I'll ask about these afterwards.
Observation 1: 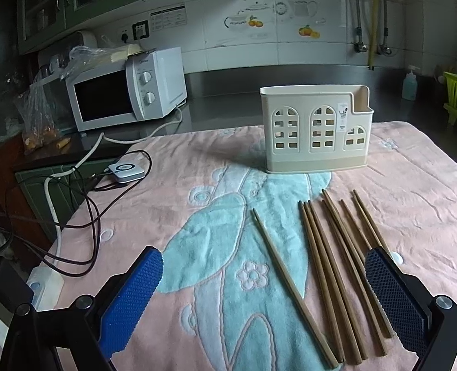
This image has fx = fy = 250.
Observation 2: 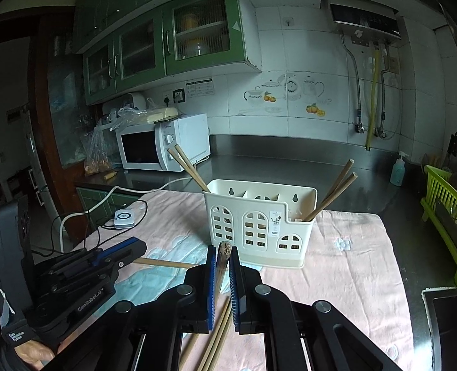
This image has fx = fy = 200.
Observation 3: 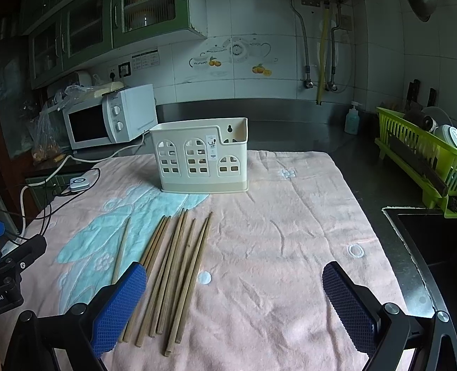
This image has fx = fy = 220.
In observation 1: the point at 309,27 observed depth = 36.6 inches
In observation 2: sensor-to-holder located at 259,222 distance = 12.5 inches
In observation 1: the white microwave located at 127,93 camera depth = 32.2 inches
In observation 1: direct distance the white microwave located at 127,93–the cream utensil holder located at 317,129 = 28.2 inches
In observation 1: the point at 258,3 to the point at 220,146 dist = 31.2 inches
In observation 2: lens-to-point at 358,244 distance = 14.7 inches
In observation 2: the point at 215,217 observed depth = 14.0 inches
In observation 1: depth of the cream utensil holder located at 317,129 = 15.1 inches
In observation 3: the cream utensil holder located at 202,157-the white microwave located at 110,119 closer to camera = The cream utensil holder
